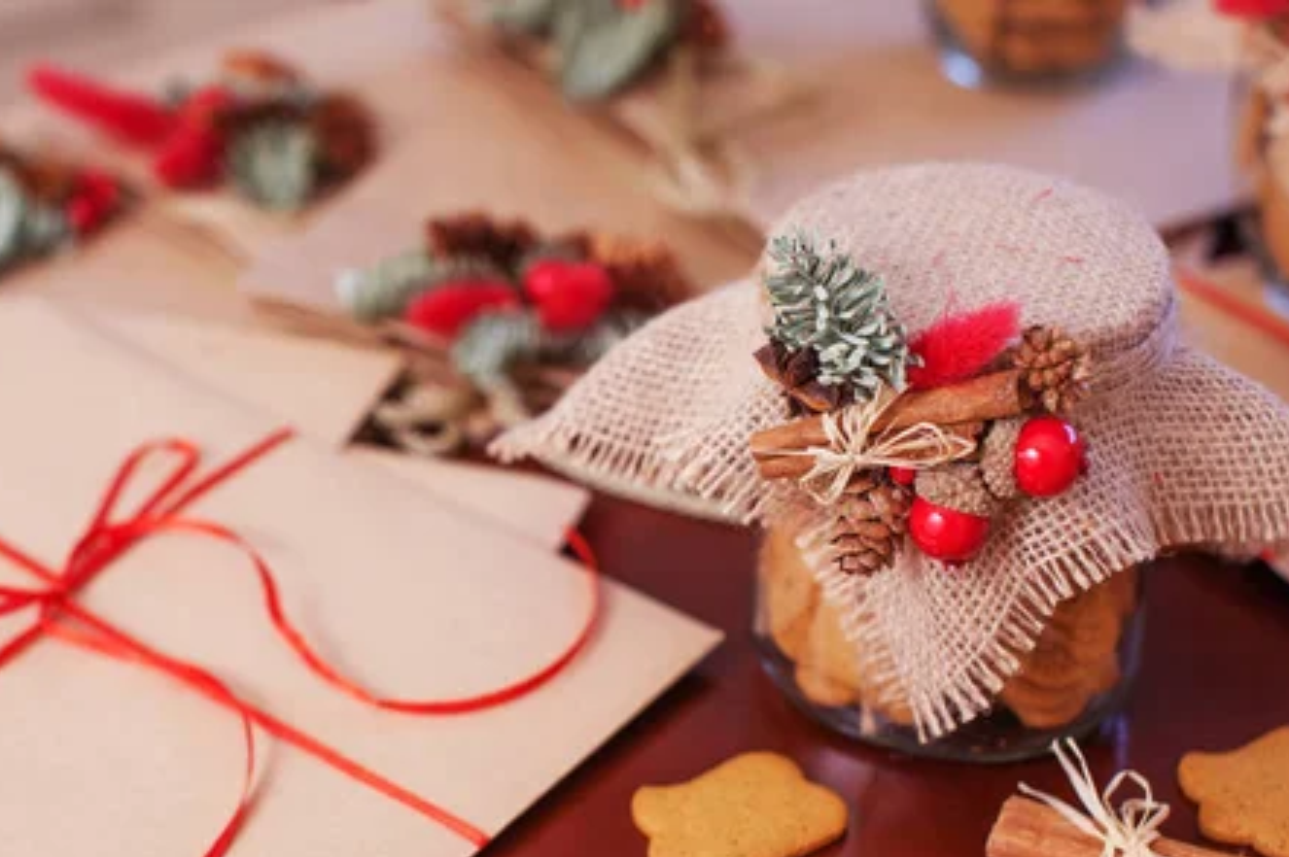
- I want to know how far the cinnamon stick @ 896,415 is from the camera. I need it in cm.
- about 62.8 cm
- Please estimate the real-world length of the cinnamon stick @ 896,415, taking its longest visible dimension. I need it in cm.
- about 5.5 cm
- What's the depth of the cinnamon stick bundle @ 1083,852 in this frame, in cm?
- about 65.5 cm
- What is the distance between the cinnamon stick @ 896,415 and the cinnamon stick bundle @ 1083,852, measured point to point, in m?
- about 0.104 m
